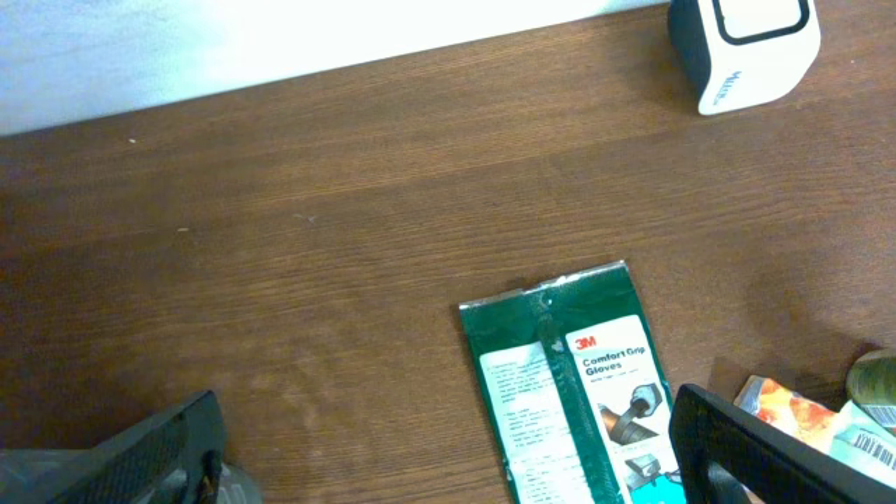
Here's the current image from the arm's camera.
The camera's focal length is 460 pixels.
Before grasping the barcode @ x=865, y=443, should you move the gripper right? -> Yes
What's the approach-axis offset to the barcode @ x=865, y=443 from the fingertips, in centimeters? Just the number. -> 14.6
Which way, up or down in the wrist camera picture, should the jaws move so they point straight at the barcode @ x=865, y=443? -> down
